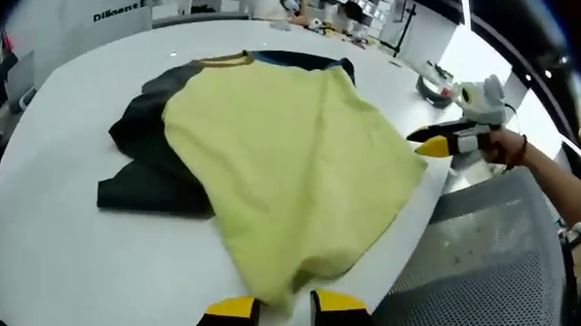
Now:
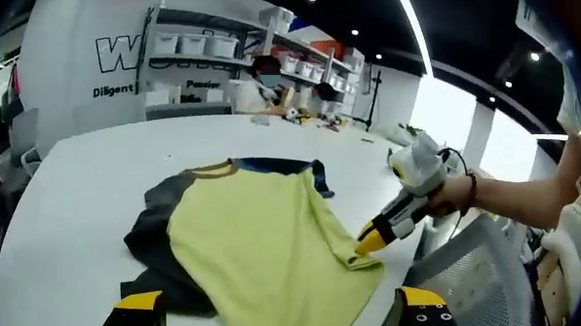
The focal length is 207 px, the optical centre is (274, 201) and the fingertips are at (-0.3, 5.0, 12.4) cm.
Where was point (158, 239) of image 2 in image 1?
[151, 129]
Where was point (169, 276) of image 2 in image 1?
[158, 168]
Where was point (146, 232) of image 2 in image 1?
[136, 119]
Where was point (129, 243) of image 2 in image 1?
[114, 135]
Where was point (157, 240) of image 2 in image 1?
[149, 130]
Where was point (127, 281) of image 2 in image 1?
[106, 179]
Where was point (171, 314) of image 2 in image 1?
[155, 215]
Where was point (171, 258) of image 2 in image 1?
[163, 146]
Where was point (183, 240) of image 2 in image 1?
[181, 124]
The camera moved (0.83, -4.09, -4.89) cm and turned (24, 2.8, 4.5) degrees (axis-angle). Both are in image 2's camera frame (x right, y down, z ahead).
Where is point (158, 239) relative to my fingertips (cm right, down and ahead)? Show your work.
In image 1: (151, 129)
Lens distortion: too large to triangulate
Depth ~ 24.3 cm
Right of the camera ~ -15.6 cm
Down from the camera ~ 5.2 cm
From the fingertips = (right, down, depth) - fingertips = (-15.6, 5.2, 24.3) - (-0.3, 5.0, 12.4) = (-15.3, 0.2, 11.9) cm
Between the fingers? no
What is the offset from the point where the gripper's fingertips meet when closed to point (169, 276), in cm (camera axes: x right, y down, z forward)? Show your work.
In image 1: (158, 168)
Lens distortion: too large to triangulate
Depth ~ 20.2 cm
Right of the camera ~ -12.0 cm
Down from the camera ~ 8.6 cm
From the fingertips = (right, down, depth) - fingertips = (-12.0, 8.6, 20.2) - (-0.3, 5.0, 12.4) = (-11.7, 3.6, 7.8) cm
Between the fingers? no
